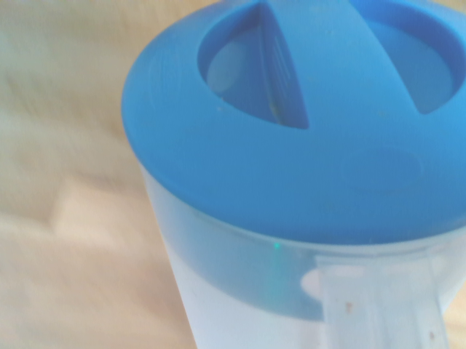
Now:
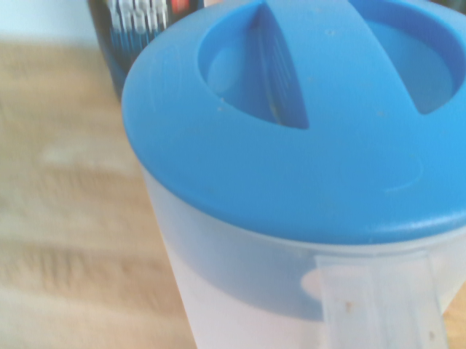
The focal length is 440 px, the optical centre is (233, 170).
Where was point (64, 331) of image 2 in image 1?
out of view
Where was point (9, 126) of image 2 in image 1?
out of view
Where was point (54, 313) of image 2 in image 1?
out of view
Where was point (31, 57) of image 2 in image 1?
out of view
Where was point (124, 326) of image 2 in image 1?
[12, 133]
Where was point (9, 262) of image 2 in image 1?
out of view
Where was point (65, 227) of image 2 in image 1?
out of view
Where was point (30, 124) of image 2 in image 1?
out of view
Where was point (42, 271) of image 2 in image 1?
out of view
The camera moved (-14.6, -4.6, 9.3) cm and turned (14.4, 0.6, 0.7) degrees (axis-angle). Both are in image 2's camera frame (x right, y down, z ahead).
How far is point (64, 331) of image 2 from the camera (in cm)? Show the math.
Same point in image 1: out of view, so can't triangulate
Depth by eye ≈ 35.8 cm
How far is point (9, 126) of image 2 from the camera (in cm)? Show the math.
Same point in image 1: out of view, so can't triangulate
Depth by eye ≈ 52.1 cm
